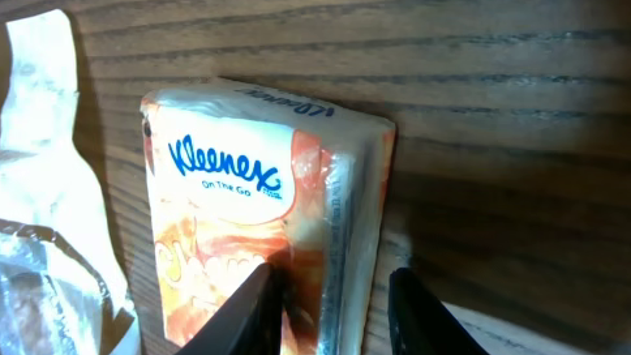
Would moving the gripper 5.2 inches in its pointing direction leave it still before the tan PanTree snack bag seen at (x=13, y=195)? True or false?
false
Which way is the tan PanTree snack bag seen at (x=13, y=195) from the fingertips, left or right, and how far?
12 centimetres left
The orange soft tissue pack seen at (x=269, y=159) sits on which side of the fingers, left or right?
left
